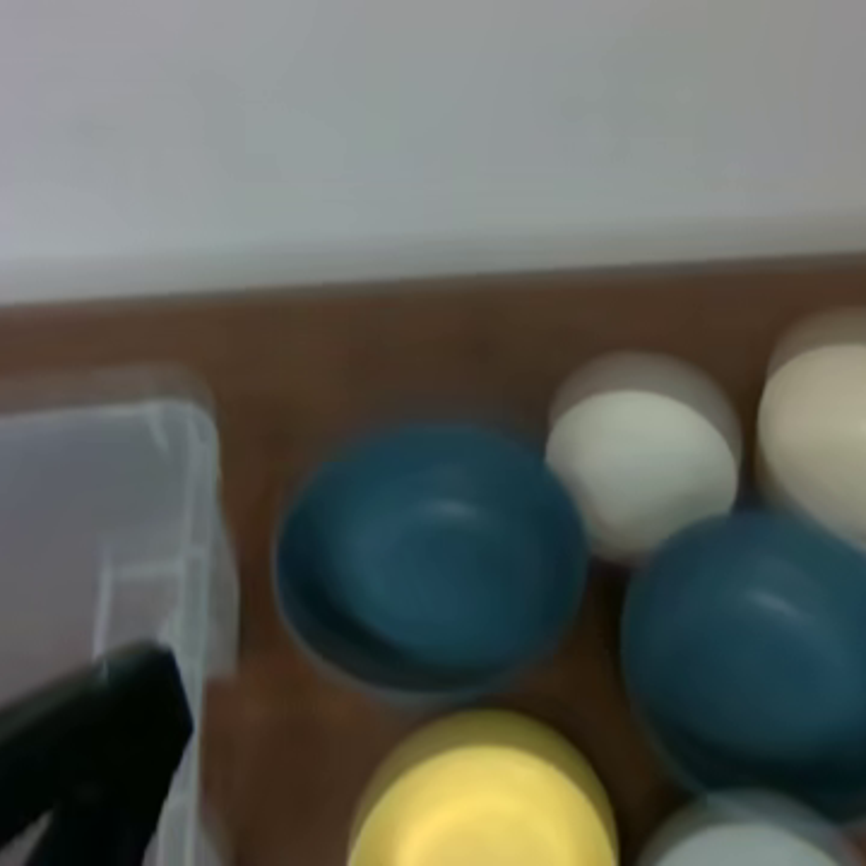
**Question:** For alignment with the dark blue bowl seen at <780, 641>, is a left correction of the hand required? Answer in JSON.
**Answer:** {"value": false}

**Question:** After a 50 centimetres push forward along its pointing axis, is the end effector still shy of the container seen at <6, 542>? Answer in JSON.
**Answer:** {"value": false}

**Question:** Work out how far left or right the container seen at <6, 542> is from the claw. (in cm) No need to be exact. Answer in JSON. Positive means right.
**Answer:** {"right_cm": -30}

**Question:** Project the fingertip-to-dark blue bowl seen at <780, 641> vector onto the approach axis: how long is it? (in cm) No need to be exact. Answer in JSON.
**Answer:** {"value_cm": 29}

